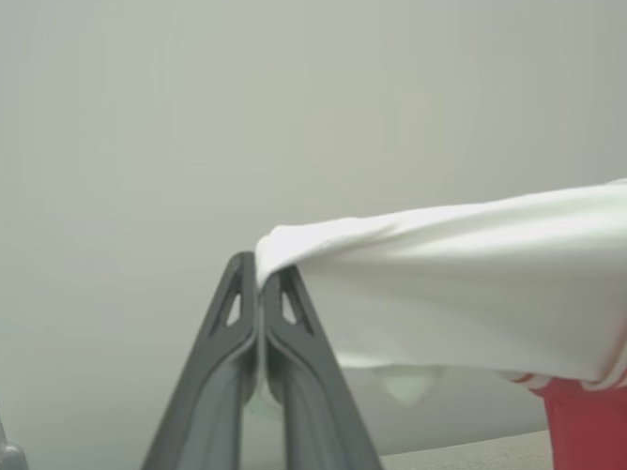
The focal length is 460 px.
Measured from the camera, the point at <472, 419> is 29.8 inches away.
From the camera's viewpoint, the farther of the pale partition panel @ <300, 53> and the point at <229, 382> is the pale partition panel @ <300, 53>.
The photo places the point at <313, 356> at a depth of 3.0 inches.
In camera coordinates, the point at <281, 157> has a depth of 23.3 inches.
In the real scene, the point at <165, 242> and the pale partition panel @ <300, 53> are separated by 11.7 inches, point to point.
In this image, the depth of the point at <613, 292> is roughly 5.1 inches.
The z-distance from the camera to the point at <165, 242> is 23.6 inches.
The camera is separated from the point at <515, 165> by 26.1 inches.
